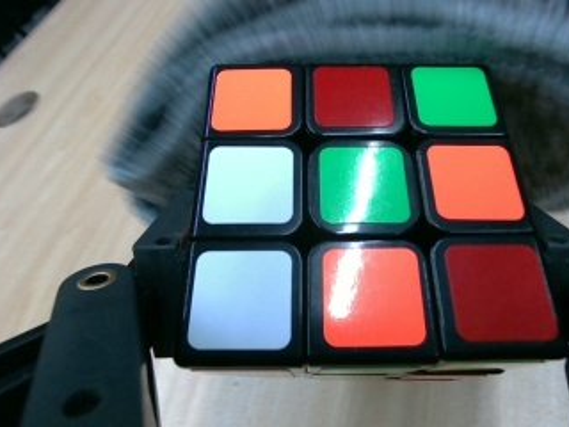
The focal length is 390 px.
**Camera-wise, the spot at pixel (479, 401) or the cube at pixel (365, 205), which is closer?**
The cube at pixel (365, 205).

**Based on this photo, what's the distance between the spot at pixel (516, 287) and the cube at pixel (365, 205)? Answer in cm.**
3.1 cm.

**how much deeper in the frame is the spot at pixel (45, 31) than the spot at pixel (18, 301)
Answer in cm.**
22.4 cm.

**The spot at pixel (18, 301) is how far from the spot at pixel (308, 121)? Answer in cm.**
25.7 cm.

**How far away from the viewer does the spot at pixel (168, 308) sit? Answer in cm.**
7.9 cm.

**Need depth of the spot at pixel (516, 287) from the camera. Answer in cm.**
6.5 cm.

